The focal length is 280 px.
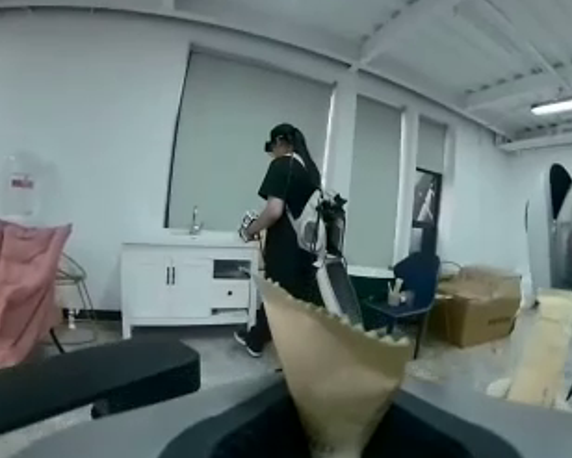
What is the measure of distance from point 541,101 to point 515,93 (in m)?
0.695

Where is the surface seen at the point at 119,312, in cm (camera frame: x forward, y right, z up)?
(228.1, -146.8, -72.0)

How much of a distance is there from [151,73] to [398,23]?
225.9 centimetres

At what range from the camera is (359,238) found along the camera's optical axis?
3.079m

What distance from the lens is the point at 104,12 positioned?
6.814 feet

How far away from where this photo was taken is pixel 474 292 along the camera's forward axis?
2110mm

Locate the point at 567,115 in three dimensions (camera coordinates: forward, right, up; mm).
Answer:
(2604, 3914, 1658)

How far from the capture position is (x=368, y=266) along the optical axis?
3137 millimetres

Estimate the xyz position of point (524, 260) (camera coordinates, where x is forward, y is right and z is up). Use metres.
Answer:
(3.465, 3.762, -0.518)

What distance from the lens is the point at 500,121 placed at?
11.068 feet

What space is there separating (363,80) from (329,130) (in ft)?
2.479

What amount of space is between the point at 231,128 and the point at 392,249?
2.294m

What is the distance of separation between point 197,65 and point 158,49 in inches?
15.81

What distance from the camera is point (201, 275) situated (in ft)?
6.660

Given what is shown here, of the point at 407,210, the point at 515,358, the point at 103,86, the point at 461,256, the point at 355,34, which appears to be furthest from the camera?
the point at 461,256

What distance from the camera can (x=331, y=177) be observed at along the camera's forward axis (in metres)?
2.922

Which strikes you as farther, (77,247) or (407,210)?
(407,210)

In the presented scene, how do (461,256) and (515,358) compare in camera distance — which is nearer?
(515,358)

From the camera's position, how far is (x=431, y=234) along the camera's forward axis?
370.7 cm

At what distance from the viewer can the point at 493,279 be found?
217.3 cm

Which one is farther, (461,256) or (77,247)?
(461,256)

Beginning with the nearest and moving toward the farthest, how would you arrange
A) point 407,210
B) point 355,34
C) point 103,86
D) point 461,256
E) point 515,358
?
point 515,358, point 103,86, point 355,34, point 407,210, point 461,256

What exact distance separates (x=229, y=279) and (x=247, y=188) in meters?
1.013
